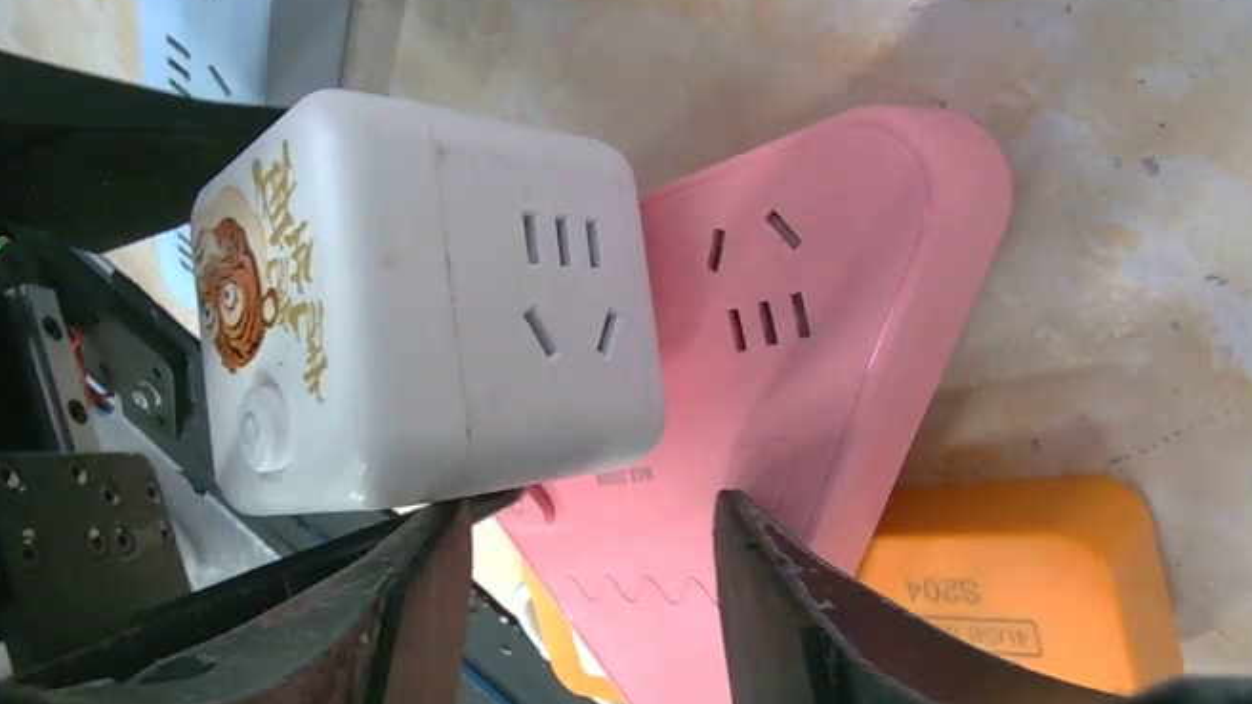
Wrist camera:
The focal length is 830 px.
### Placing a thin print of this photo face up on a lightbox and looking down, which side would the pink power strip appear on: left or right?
right

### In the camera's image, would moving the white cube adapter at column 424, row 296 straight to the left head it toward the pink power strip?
no

